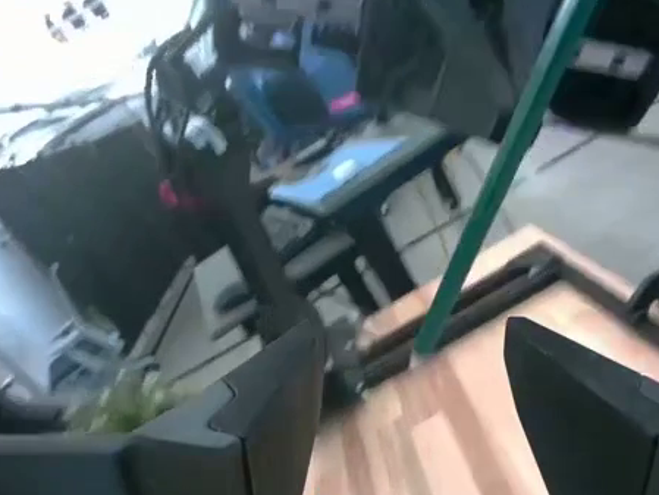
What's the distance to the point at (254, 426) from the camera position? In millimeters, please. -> About 63 millimeters.
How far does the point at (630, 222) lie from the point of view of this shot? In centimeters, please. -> About 203.8 centimeters.
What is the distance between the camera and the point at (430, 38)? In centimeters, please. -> About 15.9 centimeters.
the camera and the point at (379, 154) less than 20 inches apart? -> No.
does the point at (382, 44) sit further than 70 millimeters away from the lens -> Yes.
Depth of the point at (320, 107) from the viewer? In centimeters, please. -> About 102.5 centimeters.
